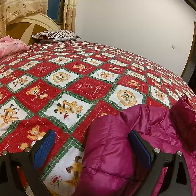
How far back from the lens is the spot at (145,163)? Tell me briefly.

Close to 6.1 centimetres.

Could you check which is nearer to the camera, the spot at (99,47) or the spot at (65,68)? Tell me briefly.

That's the spot at (65,68).

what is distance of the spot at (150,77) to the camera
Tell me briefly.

Approximately 38.1 centimetres.

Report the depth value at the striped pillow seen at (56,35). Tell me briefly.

Looks like 82.2 centimetres.

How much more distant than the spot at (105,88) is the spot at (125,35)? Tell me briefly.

Around 122.4 centimetres, I think.

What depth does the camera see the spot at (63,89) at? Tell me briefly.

Approximately 21.7 centimetres.

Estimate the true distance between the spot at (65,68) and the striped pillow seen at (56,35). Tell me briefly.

I'd say 89.2 centimetres.

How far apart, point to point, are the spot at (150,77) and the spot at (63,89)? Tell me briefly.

It comes to 38.0 centimetres.

